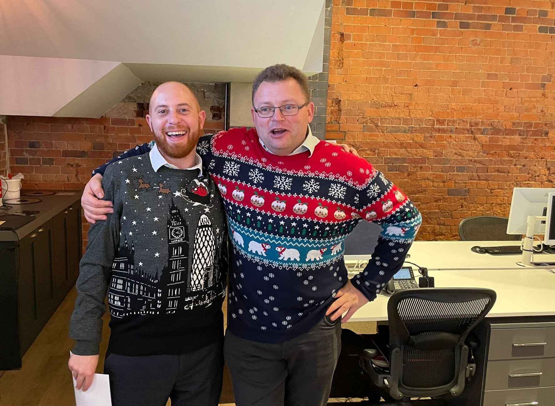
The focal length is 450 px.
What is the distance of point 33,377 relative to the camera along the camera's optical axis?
267 cm

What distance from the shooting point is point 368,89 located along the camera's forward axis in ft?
14.4

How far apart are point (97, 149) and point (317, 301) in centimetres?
333

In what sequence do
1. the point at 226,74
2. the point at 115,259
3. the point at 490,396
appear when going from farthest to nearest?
1. the point at 226,74
2. the point at 490,396
3. the point at 115,259

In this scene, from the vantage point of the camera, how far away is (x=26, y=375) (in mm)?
2684

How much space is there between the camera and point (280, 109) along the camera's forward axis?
1446 millimetres

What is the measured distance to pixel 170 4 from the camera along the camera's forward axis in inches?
103

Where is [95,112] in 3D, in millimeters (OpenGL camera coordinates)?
(-1595, 794, -3955)

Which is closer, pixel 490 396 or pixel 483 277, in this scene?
pixel 490 396

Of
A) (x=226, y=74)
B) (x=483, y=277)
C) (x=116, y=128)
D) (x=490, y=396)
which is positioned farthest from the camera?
(x=116, y=128)

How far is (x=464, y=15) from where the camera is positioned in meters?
4.39

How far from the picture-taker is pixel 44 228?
3.15 metres

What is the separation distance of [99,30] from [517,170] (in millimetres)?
4161

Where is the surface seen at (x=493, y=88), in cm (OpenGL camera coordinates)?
(218, 116, -454)

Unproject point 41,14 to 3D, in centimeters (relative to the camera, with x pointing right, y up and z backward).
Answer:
(-138, 110, -264)

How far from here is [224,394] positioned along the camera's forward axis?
2.56 m

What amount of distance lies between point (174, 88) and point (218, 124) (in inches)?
114

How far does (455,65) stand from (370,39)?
2.96 feet

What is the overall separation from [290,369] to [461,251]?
206 cm

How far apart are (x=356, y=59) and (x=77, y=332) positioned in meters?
3.69

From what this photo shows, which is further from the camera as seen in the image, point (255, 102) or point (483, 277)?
point (483, 277)

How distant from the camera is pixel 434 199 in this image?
4.67m
